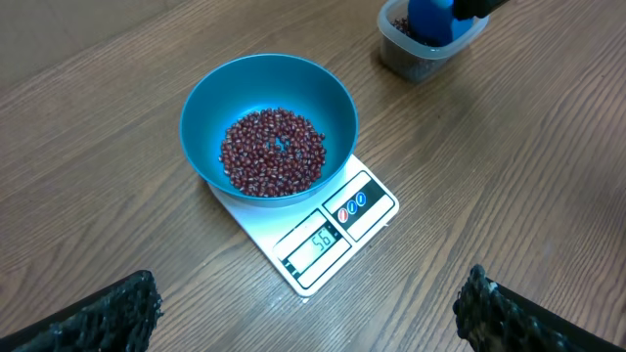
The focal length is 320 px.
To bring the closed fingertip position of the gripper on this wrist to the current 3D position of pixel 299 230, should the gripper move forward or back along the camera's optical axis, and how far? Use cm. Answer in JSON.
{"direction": "forward", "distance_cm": 24.3}

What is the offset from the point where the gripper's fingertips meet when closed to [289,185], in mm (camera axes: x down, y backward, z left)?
(-25, -236, 26)

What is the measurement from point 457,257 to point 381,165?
137mm

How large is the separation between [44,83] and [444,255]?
56.5cm

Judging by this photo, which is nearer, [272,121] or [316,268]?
[316,268]

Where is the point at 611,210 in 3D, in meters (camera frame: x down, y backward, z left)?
(0.042, -0.393, -0.372)

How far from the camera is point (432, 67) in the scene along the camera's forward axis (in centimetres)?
43.6

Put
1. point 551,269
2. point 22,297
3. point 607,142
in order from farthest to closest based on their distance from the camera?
point 607,142, point 551,269, point 22,297

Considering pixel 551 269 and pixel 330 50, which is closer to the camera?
pixel 551 269

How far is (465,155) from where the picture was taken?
41.6 cm

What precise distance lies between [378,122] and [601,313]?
0.325 metres

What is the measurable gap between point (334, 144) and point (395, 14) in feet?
0.795

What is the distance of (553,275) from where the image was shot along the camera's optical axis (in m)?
0.352

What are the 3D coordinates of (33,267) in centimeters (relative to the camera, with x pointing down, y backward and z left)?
(9.3, -32.4, 29.0)

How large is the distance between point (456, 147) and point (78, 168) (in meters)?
0.475

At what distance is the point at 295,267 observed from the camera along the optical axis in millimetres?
323

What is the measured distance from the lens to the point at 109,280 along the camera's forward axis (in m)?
0.323

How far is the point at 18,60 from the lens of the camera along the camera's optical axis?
447mm

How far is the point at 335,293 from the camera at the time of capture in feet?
1.082

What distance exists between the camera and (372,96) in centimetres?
45.3

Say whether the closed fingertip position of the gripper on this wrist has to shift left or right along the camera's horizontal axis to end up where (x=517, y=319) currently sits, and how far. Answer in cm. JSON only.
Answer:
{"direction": "right", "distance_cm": 4.8}

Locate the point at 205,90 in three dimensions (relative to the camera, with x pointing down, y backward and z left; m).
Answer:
(-0.088, -0.321, 0.110)

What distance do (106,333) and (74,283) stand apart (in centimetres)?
32.1

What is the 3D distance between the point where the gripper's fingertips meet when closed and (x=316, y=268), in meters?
0.238

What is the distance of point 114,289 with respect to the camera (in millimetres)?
78

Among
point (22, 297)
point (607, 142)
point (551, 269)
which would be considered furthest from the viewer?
point (607, 142)

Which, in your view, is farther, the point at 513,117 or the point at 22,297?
the point at 513,117
